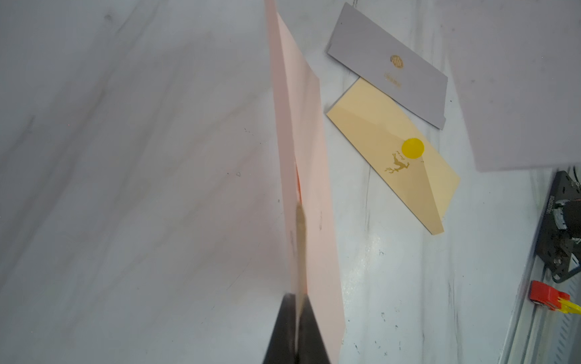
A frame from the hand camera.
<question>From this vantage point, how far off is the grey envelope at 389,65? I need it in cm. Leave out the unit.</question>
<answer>35.2</answer>
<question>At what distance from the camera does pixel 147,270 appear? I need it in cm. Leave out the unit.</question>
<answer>20.8</answer>
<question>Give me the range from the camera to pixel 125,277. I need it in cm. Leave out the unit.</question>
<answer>20.2</answer>
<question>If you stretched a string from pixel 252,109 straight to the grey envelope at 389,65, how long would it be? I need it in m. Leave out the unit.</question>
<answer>0.239</answer>
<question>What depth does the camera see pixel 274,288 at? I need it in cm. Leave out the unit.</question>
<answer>23.7</answer>
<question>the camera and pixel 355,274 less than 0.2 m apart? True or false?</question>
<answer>false</answer>
